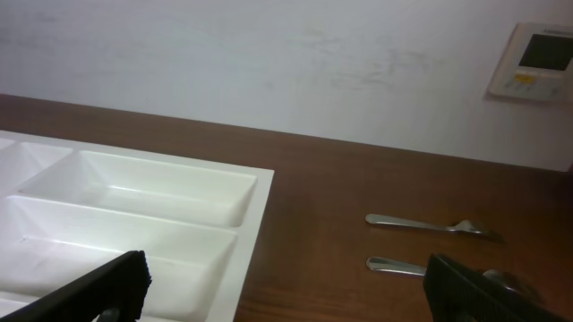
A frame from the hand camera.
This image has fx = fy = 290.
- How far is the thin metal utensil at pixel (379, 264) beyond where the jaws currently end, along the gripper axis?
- about 179 millimeters
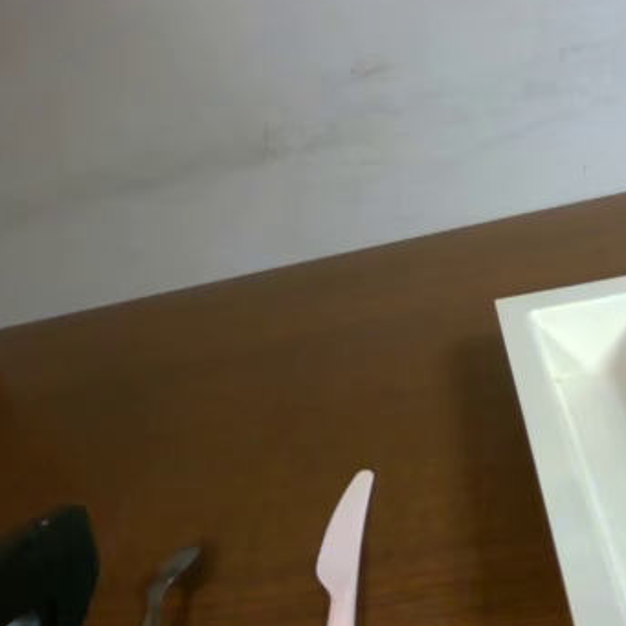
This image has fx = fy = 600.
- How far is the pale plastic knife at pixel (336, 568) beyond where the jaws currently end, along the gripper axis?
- about 137 millimeters
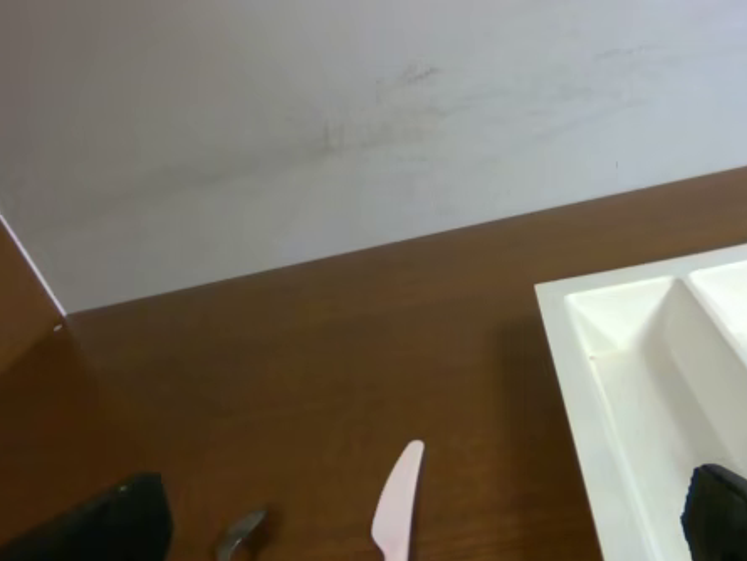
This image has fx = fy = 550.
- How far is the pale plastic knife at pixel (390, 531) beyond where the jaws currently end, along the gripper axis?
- about 135 millimeters
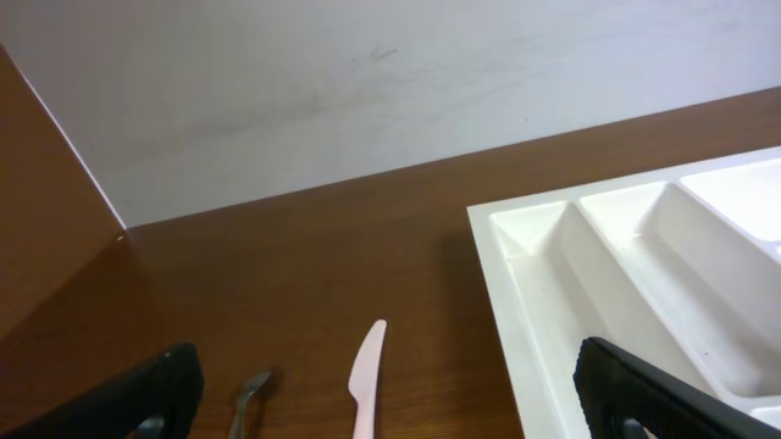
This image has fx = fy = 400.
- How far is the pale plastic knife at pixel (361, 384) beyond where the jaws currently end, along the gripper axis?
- about 137 millimeters
